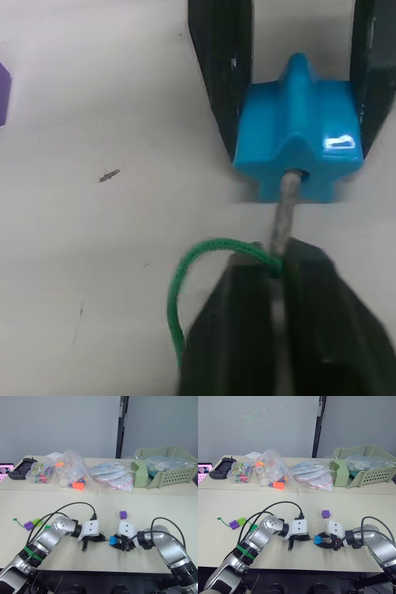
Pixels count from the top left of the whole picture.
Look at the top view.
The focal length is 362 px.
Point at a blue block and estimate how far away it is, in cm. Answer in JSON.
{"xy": [297, 138], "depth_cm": 8.7}
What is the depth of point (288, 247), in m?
0.091
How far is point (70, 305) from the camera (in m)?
0.103
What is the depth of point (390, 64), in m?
0.087
